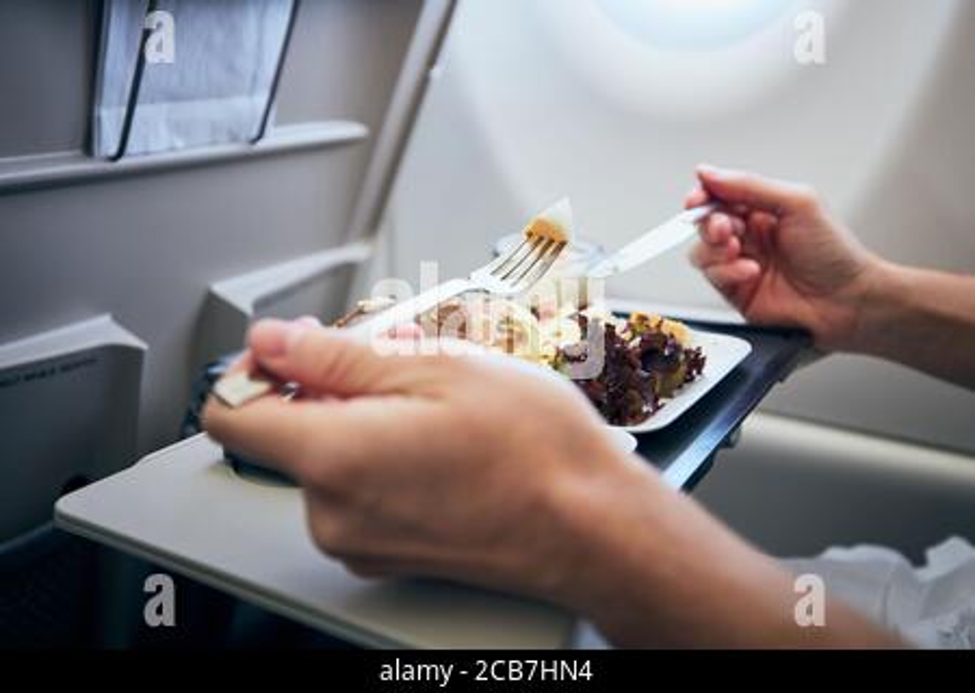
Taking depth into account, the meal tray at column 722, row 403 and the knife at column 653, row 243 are 98 millimetres apart.
